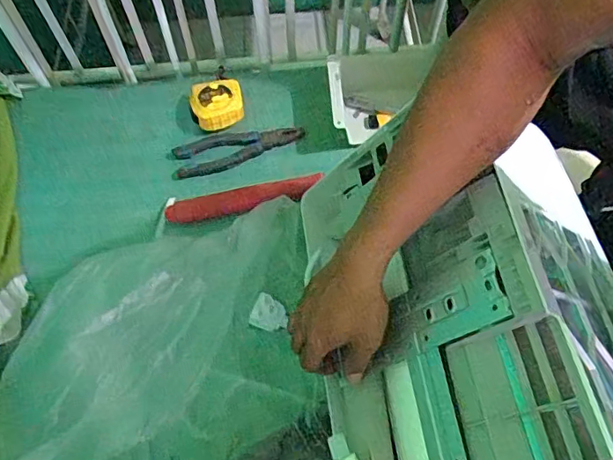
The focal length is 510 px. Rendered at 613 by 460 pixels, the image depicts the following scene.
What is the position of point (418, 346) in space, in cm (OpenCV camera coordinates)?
(10.4, 10.8, 47.8)

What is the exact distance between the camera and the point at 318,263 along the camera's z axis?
0.647 meters

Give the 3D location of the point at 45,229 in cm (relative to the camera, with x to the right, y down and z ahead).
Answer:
(-39.1, -0.1, 77.1)

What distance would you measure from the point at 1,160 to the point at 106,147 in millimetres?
166

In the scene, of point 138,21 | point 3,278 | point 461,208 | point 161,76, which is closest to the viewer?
point 461,208

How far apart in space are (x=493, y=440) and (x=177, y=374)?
364mm

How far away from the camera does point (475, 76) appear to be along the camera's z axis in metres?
0.411

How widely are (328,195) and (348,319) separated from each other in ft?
0.719

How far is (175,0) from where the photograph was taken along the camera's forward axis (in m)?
0.882

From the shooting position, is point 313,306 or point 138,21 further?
point 138,21

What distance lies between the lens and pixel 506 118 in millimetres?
420

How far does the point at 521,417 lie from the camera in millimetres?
402

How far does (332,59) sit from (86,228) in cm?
45.5

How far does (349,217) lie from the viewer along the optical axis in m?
0.626

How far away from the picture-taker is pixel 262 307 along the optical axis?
2.241 ft

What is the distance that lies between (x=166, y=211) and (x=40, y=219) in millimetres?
196

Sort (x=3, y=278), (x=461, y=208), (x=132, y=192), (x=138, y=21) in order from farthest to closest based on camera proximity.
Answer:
(x=138, y=21)
(x=132, y=192)
(x=3, y=278)
(x=461, y=208)

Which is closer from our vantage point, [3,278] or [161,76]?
[3,278]

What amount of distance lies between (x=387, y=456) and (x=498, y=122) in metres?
0.346

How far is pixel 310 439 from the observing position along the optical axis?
613 millimetres

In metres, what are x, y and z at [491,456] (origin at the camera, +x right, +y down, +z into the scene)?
(0.146, 0.179, 0.407)

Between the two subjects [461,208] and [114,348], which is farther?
[114,348]

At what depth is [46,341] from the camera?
22.65 inches
